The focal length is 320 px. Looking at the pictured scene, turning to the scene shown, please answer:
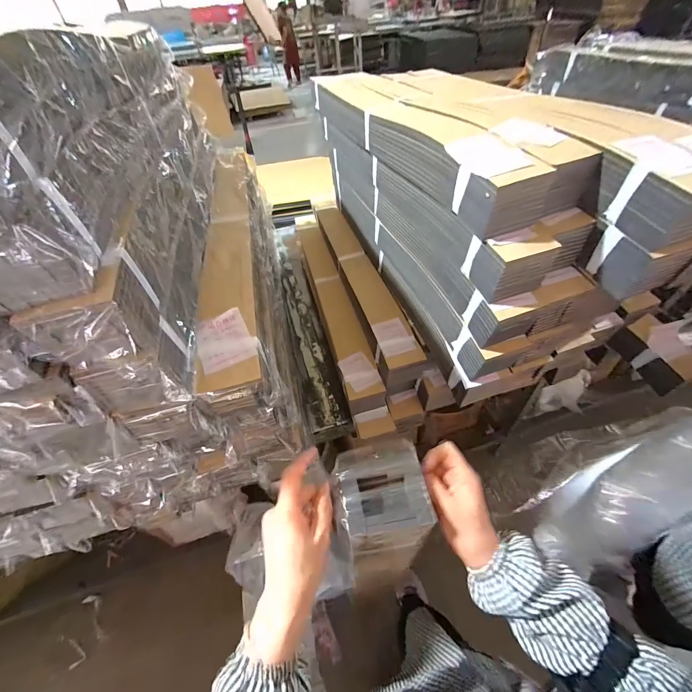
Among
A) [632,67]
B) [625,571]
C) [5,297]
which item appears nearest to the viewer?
[5,297]

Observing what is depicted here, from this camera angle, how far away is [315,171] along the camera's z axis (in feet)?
4.445

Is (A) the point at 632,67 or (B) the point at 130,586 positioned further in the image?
(B) the point at 130,586

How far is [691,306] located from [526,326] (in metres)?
0.838

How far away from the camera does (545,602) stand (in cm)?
33.0

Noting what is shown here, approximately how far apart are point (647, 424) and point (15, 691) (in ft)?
7.042

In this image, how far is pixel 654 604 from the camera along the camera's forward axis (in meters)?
1.079

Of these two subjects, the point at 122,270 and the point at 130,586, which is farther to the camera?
the point at 130,586

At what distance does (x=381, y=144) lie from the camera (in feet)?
2.348

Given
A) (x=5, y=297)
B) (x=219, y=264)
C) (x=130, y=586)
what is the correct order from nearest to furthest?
1. (x=5, y=297)
2. (x=219, y=264)
3. (x=130, y=586)

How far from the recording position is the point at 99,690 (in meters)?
1.168

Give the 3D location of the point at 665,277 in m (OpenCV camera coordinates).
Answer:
(0.501, -0.108, 0.508)

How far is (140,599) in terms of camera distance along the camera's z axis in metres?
1.308

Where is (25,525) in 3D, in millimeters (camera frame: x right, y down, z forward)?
(-588, 330, 596)

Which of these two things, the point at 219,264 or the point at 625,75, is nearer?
the point at 219,264

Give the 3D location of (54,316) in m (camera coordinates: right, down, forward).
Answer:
(-0.281, -0.028, 0.313)

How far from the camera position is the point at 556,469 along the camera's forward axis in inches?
38.76

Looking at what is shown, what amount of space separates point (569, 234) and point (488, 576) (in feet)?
1.764

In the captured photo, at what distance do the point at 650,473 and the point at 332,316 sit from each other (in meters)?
0.987

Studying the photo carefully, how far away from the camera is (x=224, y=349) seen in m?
0.481

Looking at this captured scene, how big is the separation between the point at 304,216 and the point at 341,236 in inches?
13.65

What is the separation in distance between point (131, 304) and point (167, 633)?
158.6cm

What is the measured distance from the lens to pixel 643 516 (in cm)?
97.1
